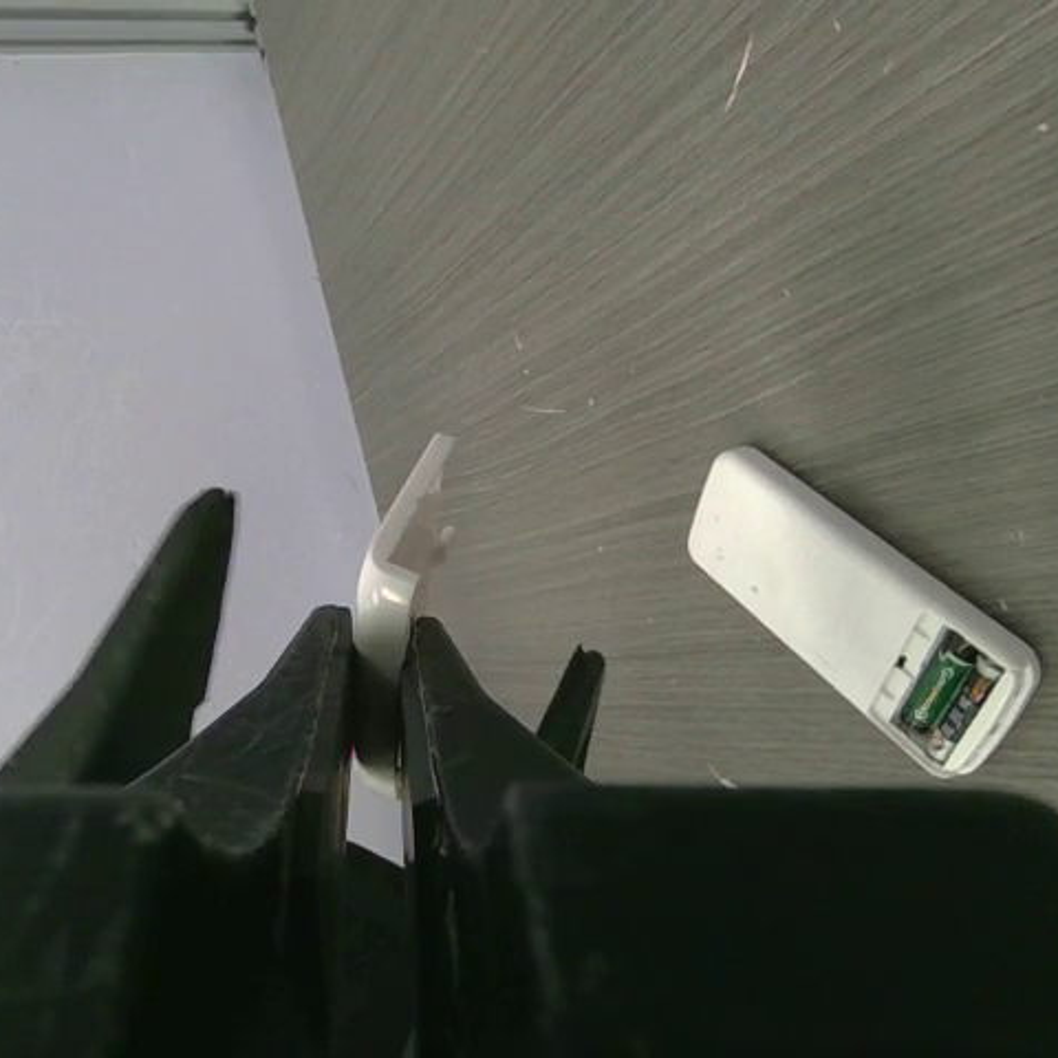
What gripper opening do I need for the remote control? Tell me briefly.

Close to 52 millimetres.

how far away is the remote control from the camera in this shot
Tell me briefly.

Somewhere near 329 millimetres.

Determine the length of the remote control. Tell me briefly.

Around 132 millimetres long.

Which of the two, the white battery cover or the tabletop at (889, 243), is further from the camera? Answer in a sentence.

I think the tabletop.

